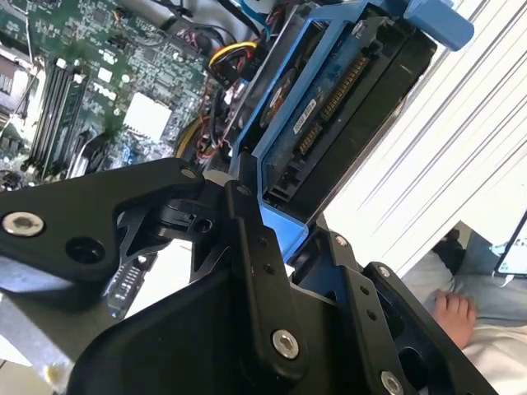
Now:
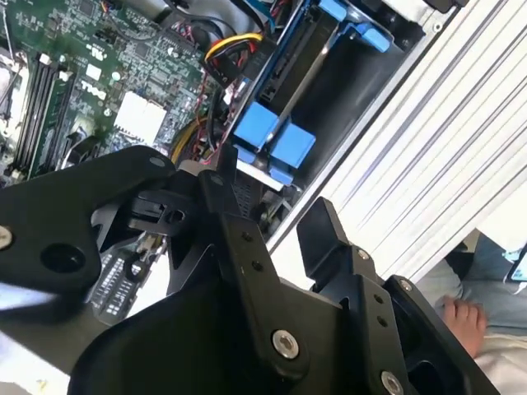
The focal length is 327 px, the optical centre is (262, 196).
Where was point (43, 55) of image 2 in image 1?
[59, 59]
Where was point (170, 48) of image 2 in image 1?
[176, 53]
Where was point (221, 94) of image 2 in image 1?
[222, 94]
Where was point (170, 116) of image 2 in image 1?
[175, 115]
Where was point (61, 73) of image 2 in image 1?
[75, 76]
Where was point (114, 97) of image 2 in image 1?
[124, 98]
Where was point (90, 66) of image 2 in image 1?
[101, 69]
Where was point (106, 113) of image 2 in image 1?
[116, 113]
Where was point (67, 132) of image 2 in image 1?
[79, 131]
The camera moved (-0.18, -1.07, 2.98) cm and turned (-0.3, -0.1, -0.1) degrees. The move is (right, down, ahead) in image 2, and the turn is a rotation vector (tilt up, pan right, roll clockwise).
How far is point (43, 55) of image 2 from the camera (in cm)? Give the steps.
Same point in image 1: (59, 59)
Lens distortion: small
Without the rotation = (59, 59) rotated by (0.3, 0.1, 0.1) degrees = (60, 57)
Shift in x = 60 - 43 = 17 px
Pixels from centre = 60 - 262 = -202 px
Depth = (focal length * move right - pixels from centre * move ahead) / shift = (327 * (-0.18) - (-202) * 2.98) / 17 = (-58.86 - (-601.96)) / 17 = 543.1 / 17 = 31.9 cm
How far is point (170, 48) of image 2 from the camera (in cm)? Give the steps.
Same point in image 1: (176, 53)
Lens distortion: small
Without the rotation = (176, 53) rotated by (0.3, 0.1, 0.1) degrees = (177, 51)
Shift in x = 177 - 170 = 7 px, too small to triangulate
Estimated depth ≈ 32.3 cm
